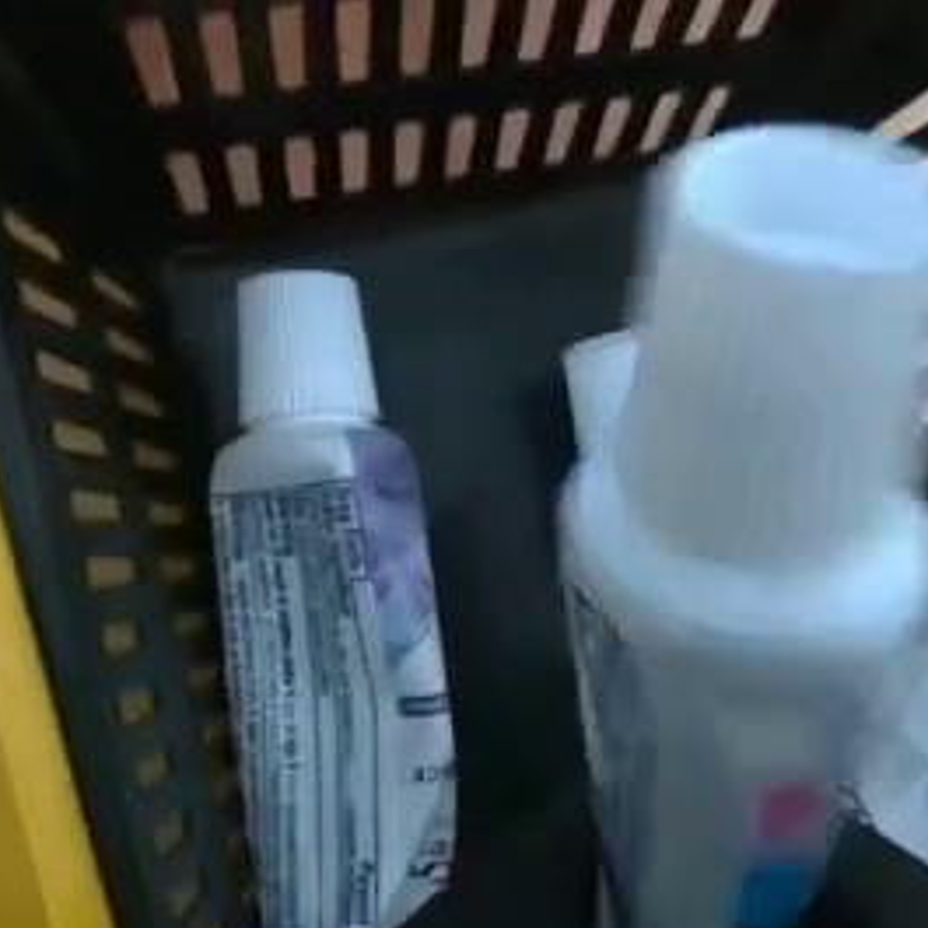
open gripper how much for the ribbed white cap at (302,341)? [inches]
I'd say 0.6 in.

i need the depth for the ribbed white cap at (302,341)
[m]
0.139 m from the camera.

